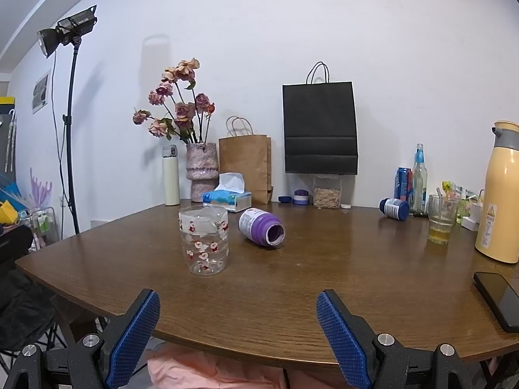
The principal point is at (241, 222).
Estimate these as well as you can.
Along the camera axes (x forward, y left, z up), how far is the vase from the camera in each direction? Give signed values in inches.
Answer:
35.8, 5.5, 7.6
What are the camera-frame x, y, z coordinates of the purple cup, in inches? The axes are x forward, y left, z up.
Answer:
16.7, -1.6, -0.2
